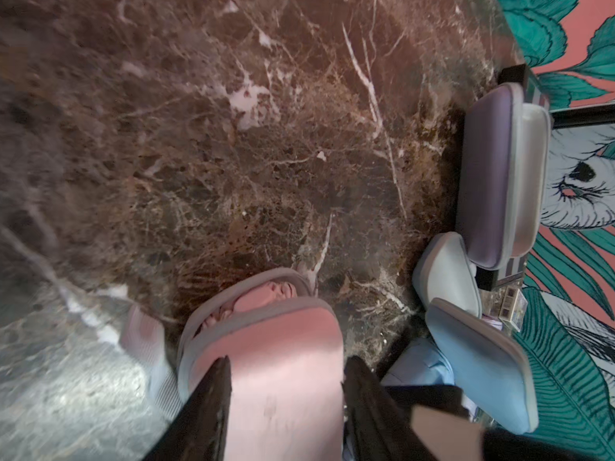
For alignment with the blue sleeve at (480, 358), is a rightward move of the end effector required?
yes

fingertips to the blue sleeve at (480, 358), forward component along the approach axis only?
86 mm

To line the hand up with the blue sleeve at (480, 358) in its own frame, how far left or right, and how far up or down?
165 mm right; 111 mm down

